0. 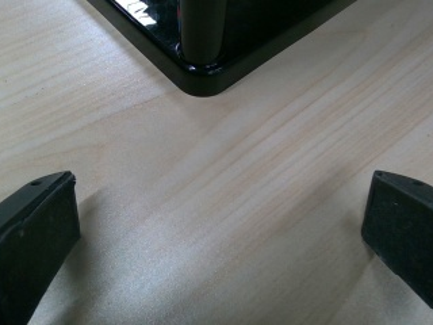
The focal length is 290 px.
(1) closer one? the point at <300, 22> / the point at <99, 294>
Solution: the point at <99, 294>
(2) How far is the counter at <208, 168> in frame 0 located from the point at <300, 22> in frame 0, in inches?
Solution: 3.1 inches
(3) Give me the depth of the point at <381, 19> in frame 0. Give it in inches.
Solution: 6.0 inches
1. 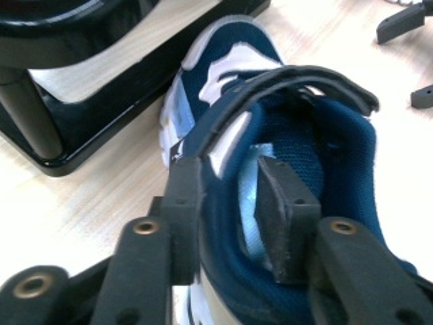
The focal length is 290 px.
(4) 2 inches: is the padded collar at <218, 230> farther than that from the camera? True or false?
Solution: true
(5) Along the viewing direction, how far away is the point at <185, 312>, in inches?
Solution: 5.8 inches
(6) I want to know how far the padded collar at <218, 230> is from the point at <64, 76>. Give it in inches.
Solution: 7.3 inches
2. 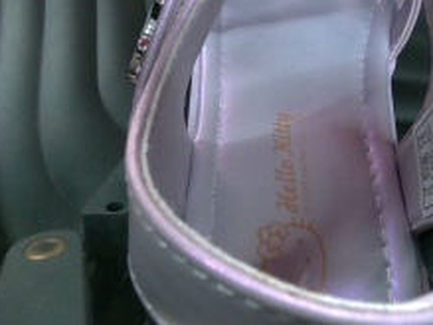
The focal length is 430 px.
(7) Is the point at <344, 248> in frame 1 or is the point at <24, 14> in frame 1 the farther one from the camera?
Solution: the point at <24, 14> in frame 1
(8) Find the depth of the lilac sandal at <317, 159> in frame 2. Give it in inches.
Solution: 3.7 inches
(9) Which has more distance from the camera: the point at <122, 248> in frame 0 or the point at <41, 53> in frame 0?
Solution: the point at <41, 53> in frame 0
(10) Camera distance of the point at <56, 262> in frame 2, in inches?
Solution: 2.8 inches
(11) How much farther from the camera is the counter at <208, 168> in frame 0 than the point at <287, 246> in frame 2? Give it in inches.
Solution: 0.9 inches
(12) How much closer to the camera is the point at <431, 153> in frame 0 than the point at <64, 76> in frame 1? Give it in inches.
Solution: 3.5 inches
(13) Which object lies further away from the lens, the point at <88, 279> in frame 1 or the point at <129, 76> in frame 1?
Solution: the point at <129, 76> in frame 1
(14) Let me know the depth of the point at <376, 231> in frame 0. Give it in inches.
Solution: 3.3 inches
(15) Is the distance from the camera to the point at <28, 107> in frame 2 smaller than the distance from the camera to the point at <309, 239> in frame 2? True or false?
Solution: false
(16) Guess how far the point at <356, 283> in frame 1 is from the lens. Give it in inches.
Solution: 2.2 inches
